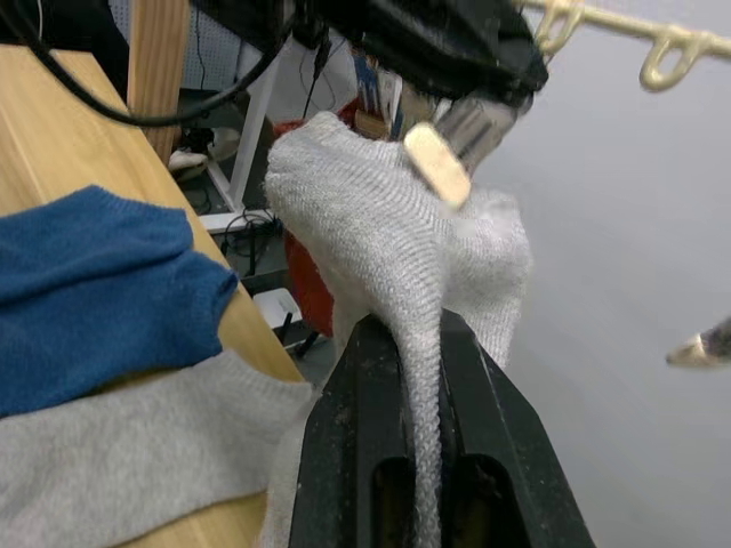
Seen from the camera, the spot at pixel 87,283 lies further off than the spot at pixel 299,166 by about 9.1 inches.
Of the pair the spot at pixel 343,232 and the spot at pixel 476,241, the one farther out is the spot at pixel 476,241.
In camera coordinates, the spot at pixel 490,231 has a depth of 4.5 inches.
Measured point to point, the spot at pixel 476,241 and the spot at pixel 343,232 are 1.6 inches apart.
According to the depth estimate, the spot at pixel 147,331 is 12.4 inches from the camera.
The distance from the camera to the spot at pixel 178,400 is 11.5 inches.
